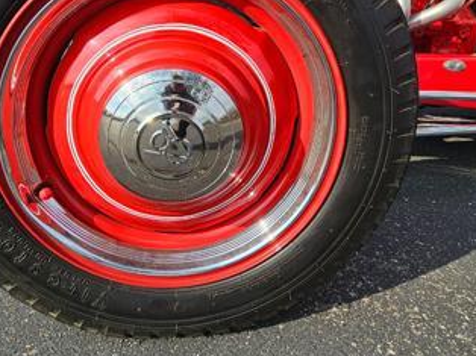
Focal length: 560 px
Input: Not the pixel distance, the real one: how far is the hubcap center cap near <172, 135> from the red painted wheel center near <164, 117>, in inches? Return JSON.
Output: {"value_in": 0.9}
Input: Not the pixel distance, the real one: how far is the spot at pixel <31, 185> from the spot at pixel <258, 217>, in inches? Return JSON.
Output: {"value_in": 11.7}
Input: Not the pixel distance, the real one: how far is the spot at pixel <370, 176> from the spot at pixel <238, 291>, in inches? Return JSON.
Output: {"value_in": 8.8}
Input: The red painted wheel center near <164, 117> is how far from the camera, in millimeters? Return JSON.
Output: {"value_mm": 673}
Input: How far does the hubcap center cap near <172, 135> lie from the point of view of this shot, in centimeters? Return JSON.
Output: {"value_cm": 67.3}
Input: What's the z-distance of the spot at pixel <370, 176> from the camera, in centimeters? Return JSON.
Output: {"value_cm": 71.1}
